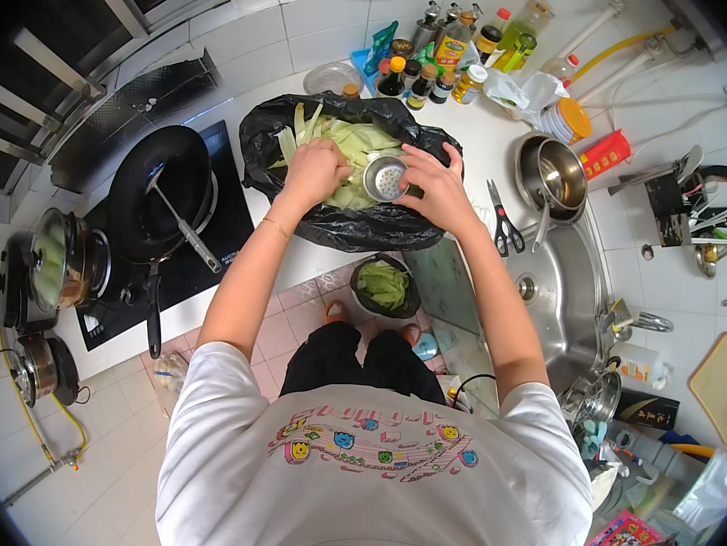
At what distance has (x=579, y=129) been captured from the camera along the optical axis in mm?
515

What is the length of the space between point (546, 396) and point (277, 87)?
0.852 meters

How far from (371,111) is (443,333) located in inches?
44.09

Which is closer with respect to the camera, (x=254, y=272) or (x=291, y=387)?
(x=254, y=272)

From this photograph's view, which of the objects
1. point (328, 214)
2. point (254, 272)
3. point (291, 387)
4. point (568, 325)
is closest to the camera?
point (254, 272)

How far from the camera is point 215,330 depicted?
304 millimetres

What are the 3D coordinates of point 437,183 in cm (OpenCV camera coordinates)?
(10.1, -12.2, 35.8)

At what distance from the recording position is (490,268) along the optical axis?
14.35 inches

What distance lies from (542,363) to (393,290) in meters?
0.806

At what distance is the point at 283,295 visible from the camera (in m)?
1.329

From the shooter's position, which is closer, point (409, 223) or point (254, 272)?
point (254, 272)

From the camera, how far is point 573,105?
1.636ft

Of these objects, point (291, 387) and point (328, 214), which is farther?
point (291, 387)

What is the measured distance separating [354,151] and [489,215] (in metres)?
0.356

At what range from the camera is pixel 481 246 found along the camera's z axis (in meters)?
0.365

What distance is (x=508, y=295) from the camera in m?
0.354

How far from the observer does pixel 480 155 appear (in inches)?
25.35

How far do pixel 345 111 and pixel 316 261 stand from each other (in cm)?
32.0

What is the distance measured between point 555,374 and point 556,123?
83.1 centimetres

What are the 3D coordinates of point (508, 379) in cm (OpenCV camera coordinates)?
(19.4, 14.1, 31.7)

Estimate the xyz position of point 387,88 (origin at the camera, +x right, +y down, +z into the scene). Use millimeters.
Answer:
(51, -393, 498)

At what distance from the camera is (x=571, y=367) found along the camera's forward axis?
75.7 centimetres

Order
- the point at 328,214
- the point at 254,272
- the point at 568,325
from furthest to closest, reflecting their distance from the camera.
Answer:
the point at 568,325 > the point at 328,214 > the point at 254,272
